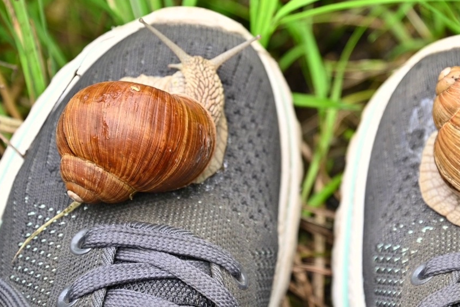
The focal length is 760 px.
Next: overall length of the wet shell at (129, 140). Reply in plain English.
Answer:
My estimate is 43 mm.
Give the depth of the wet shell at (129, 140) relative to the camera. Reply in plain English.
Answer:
Roughly 205 mm from the viewpoint.
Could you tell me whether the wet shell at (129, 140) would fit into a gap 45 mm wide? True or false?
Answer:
true
